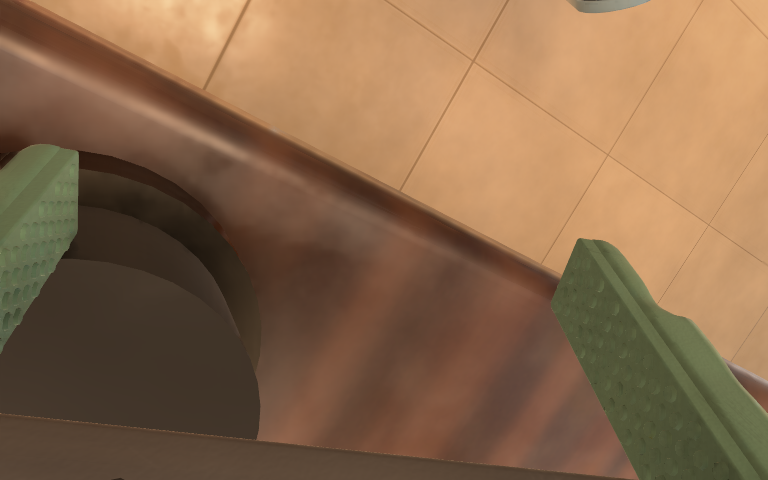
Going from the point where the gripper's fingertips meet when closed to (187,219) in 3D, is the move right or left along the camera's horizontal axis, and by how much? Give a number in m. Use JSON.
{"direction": "left", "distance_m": 0.043}

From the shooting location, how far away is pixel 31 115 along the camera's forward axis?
175 mm

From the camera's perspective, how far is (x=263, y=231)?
0.212 metres

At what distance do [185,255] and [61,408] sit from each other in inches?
1.84

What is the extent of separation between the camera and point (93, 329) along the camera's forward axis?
0.146 metres

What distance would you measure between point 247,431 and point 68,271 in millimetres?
61

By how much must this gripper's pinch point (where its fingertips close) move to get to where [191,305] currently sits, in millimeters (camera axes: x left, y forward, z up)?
(33, 0, -16)

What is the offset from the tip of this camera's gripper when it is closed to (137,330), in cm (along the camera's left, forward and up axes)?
(4.4, -0.3, -2.1)

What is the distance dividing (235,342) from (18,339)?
46 millimetres

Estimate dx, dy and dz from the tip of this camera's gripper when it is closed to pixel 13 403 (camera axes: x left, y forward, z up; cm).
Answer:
(6.9, -0.8, -3.7)

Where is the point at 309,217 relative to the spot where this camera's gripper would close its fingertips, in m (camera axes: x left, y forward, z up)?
(0.013, 0.065, 0.006)

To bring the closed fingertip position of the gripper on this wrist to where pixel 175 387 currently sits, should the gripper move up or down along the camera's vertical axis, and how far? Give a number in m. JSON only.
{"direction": "down", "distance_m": 0.036}

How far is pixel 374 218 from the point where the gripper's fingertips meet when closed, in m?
0.075

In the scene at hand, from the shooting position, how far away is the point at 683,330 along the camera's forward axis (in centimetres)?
12.8

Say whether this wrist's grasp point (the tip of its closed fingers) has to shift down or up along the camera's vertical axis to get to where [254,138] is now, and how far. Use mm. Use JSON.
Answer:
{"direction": "up", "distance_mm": 30}

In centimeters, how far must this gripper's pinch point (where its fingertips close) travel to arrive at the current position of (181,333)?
4.2

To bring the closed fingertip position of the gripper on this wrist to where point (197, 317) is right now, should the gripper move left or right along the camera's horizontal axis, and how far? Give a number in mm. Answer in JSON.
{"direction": "left", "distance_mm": 32}

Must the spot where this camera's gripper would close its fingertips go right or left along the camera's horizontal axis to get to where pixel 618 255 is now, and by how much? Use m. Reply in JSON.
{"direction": "right", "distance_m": 0.064}

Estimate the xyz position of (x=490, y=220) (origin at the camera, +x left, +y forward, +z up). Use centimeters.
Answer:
(-21.6, 136.3, 4.0)

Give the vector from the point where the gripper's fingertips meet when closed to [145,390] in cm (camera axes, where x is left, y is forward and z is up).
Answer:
(4.5, 0.3, -3.6)
